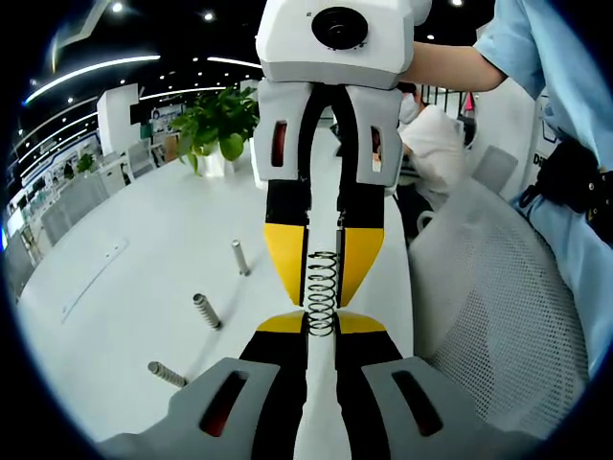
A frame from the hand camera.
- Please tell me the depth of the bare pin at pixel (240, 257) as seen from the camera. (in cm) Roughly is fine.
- about 26 centimeters
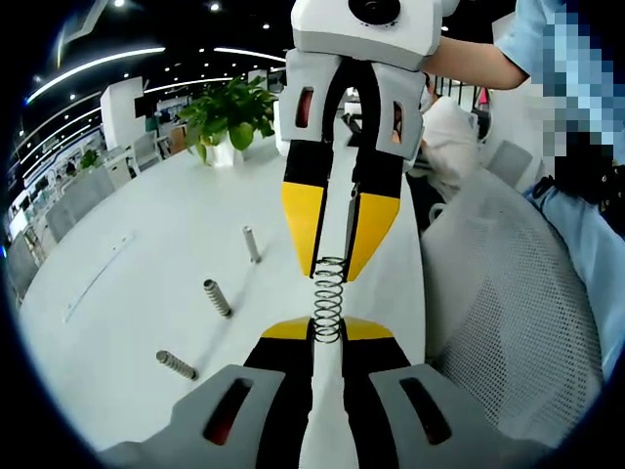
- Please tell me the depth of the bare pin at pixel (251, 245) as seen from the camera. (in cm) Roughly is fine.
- about 27 centimeters
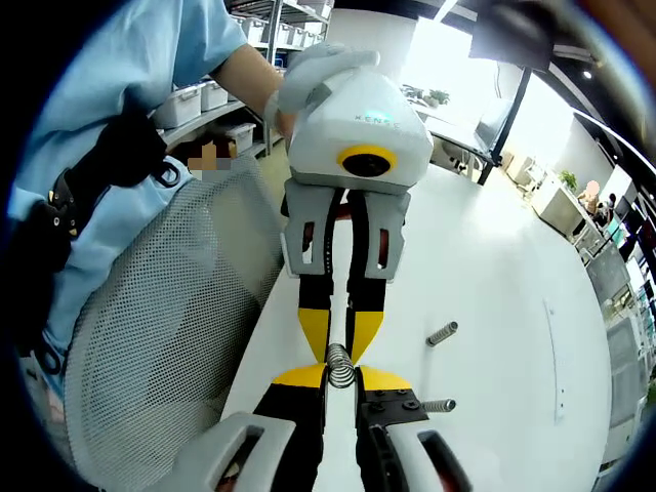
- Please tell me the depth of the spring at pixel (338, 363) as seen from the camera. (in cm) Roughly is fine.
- about 12 centimeters
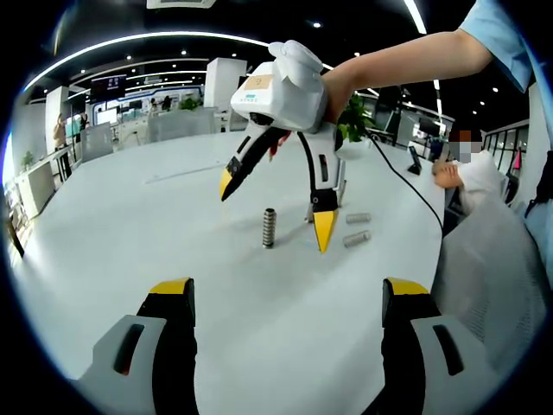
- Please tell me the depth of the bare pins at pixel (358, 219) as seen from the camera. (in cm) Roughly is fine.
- about 32 centimeters
